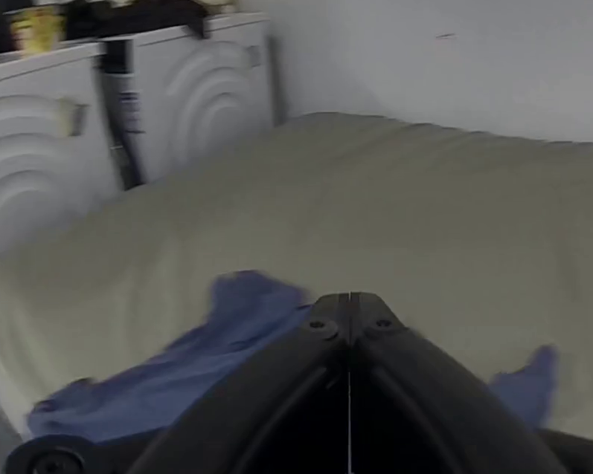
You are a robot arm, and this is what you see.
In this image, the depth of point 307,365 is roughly 0.088m.
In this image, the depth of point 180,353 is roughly 0.513m.
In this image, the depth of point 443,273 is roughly 0.586m.
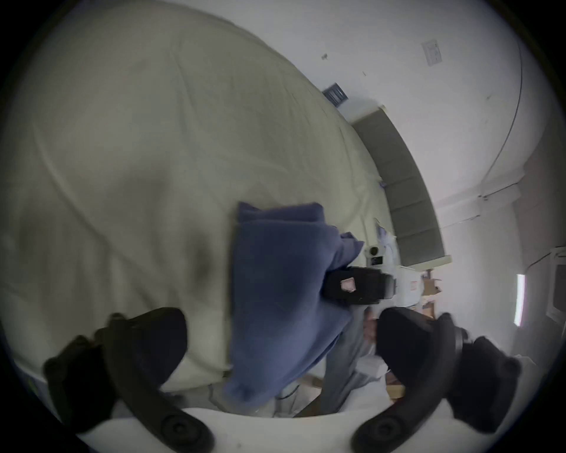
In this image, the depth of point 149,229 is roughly 0.100m.
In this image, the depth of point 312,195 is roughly 0.306m.
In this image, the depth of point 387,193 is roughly 0.851m.
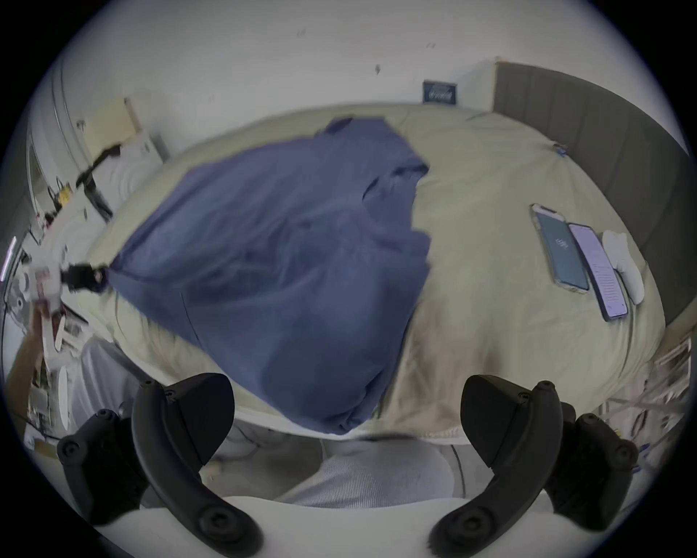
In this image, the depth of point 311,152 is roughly 0.326m.
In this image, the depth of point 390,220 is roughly 0.219m.
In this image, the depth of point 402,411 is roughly 0.129m.
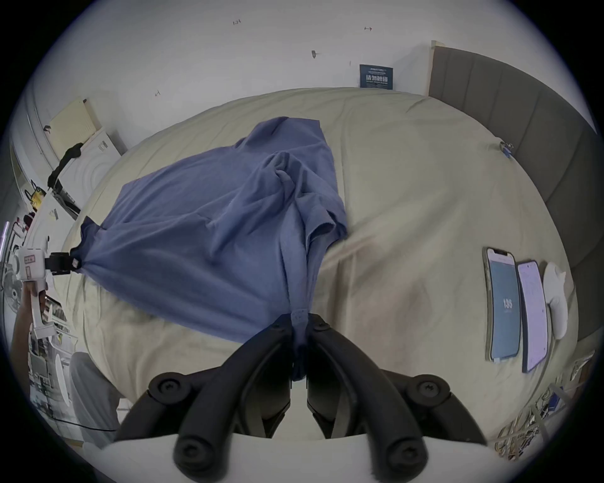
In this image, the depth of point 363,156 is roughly 0.254m.
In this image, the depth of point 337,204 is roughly 0.201m.
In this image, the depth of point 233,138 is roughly 0.358m.
